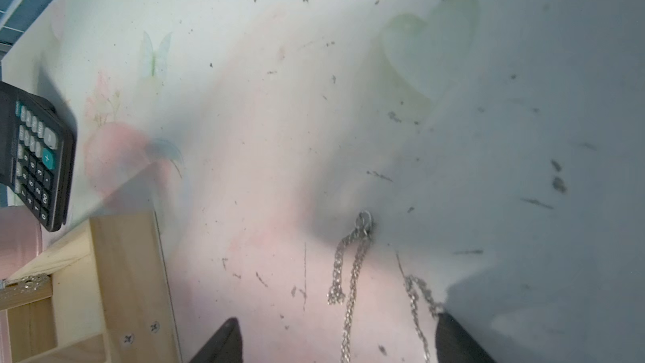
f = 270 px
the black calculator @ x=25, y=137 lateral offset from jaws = 345 mm to the left
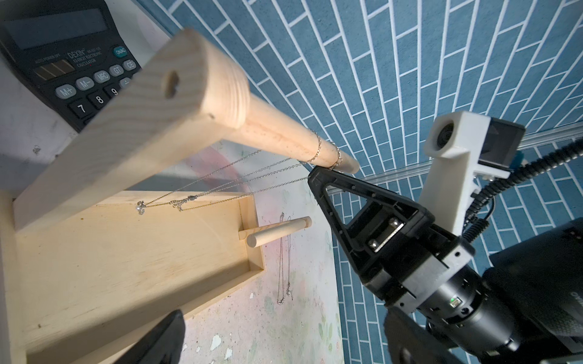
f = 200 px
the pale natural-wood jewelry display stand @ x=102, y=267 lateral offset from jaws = 193 mm to the left
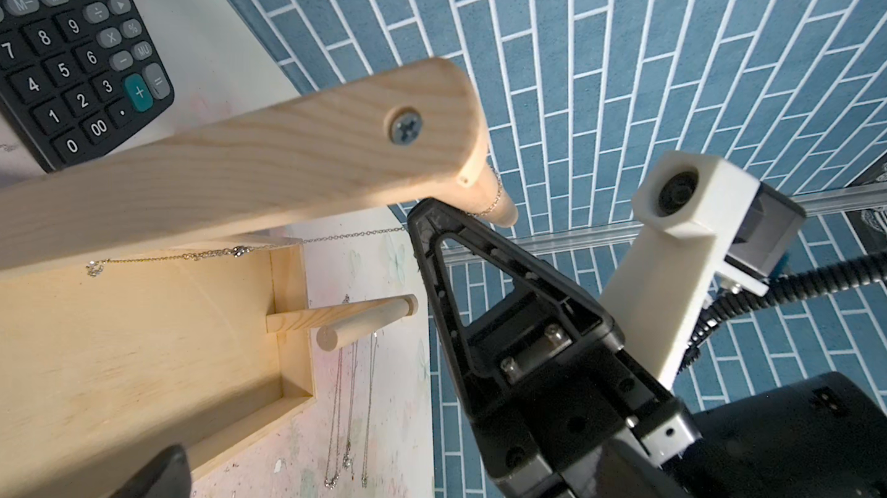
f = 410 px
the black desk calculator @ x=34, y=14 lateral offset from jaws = 195 mm to the left
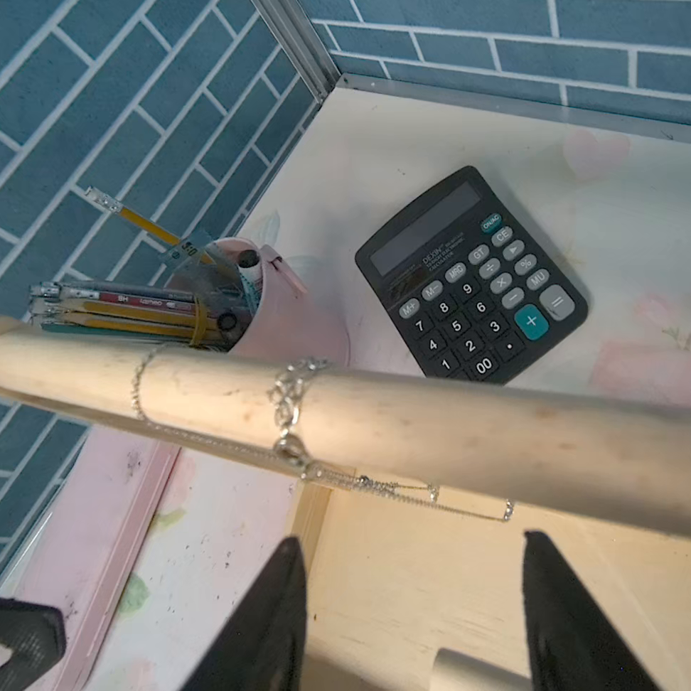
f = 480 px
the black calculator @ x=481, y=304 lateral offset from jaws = 57 mm to the right
